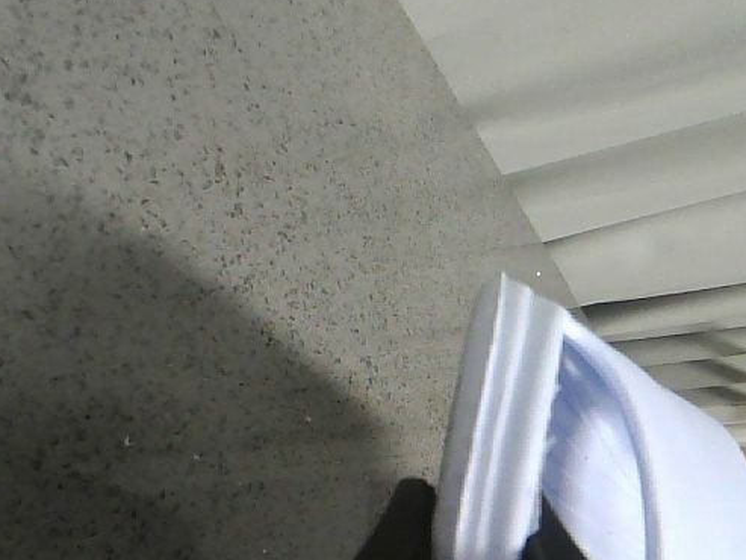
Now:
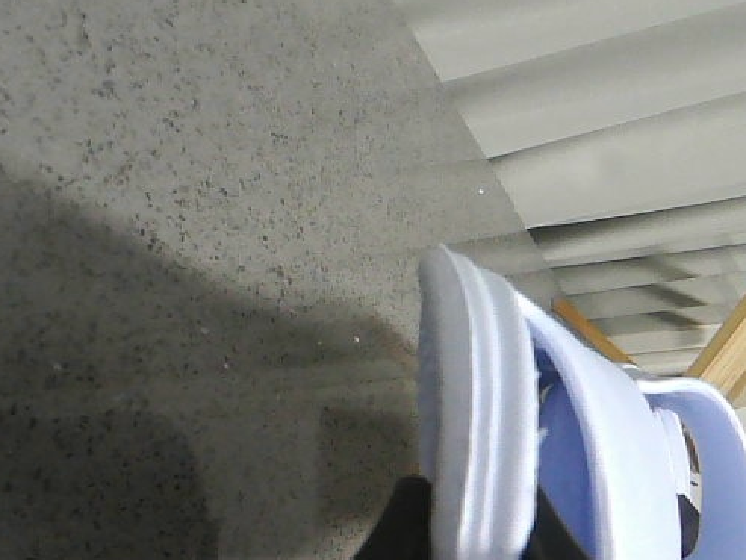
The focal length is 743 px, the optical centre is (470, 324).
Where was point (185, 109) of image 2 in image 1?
[294, 221]
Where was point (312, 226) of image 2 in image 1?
[394, 317]
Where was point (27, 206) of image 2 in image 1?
[174, 315]
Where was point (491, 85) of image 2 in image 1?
[548, 176]
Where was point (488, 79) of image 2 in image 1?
[545, 170]
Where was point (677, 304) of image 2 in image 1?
[732, 380]
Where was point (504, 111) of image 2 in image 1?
[561, 199]
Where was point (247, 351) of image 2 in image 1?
[340, 436]
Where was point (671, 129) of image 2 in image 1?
[722, 213]
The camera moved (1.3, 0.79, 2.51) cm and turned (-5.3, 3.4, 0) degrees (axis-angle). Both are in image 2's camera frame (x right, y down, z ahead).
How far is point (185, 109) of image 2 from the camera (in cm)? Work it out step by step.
In image 1: (294, 221)
Lens distortion: small
Without the rotation = (294, 221) rotated by (5.3, -3.4, 0) degrees = (243, 148)
Shift in x = 243 − 185 = 58 px
Pixels from centre = 243 − 470 = -227 px
Depth = (focal length × move right − pixels from centre × move ahead) ÷ shift = (743 × 1.3 − (-227) × 2.51) ÷ 58 = (965.9 − (-569.77)) ÷ 58 = 1535.67 ÷ 58 = 26.5 cm
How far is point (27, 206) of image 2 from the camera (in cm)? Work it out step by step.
In image 1: (174, 315)
Lens distortion: small
Without the rotation = (174, 315) rotated by (5.3, -3.4, 0) degrees = (120, 245)
Shift in x = 120 − 27 = 93 px
Pixels from centre = 120 − 470 = -350 px
Depth = (focal length × move right − pixels from centre × move ahead) ÷ shift = (743 × 1.3 − (-350) × 2.51) ÷ 93 = (965.9 − (-878.5)) ÷ 93 = 1844.4 ÷ 93 = 19.8 cm
